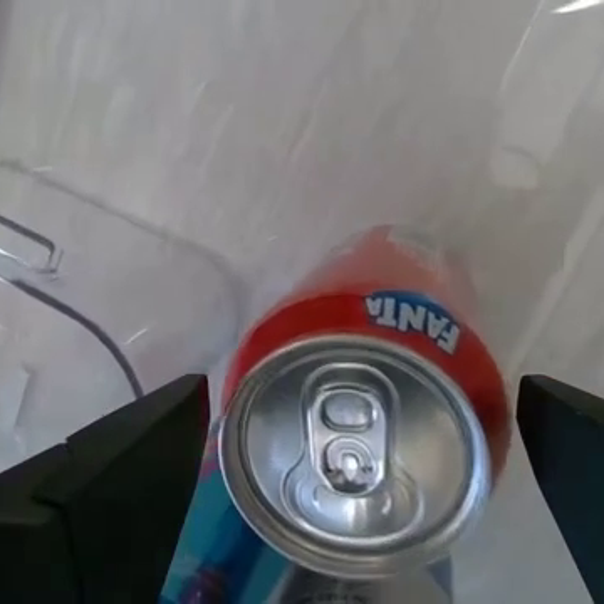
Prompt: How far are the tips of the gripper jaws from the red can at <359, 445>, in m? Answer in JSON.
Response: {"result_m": 0.014}

